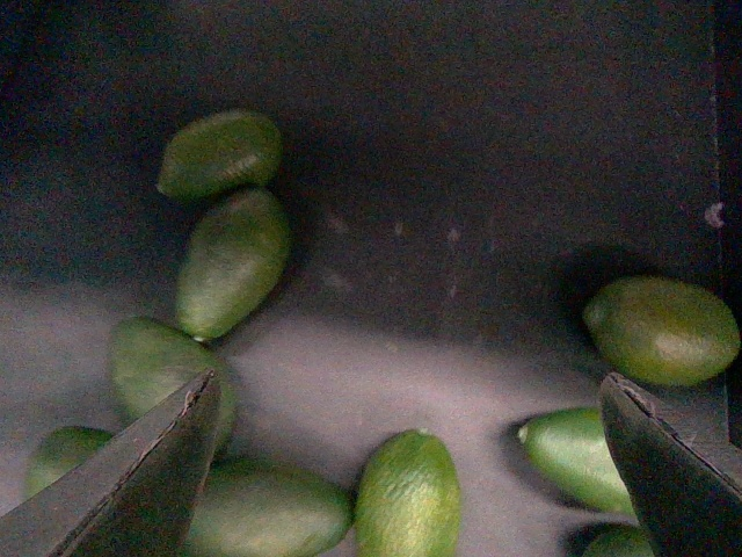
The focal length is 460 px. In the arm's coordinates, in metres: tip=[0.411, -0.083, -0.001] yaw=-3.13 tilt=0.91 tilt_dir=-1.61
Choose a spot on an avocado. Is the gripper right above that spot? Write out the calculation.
Avocado: pixel (409, 496)
Spot straight below the gripper: (361, 440)
Offset right in the image ≈ 0.023 m
Offset up in the image ≈ -0.029 m
Image right, in the arm's axes = (cos(yaw), sin(yaw)) = (cos(-3.13), sin(-3.13)) = (-1.000, -0.012)
Image up, in the arm's axes = (-sin(yaw), cos(yaw)) = (0.012, -1.000)
Move = offset right · image right + offset up · image up = 0.023 · (-1.000, -0.012) + (-0.029) · (0.012, -1.000) = (-0.023, 0.029) m
Goal = tip + move = (0.411, -0.083) + (-0.023, 0.029) = (0.388, -0.054) m
Distance to move = √((-0.023)² + 0.029²) = 0.037 m
Lined up (within 0.02 m)? 0.037 ≥ 0.02, so no
